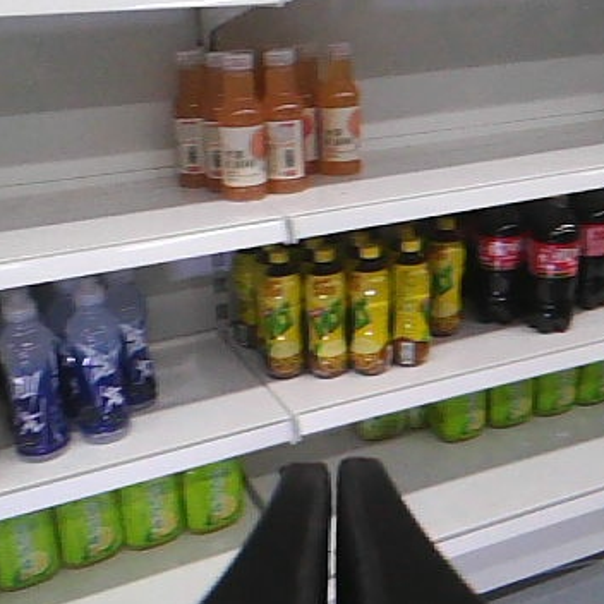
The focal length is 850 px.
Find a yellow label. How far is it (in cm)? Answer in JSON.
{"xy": [409, 278], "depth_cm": 131.0}
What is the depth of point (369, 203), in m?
1.176
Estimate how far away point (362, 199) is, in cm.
119.5
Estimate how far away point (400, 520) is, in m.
0.098
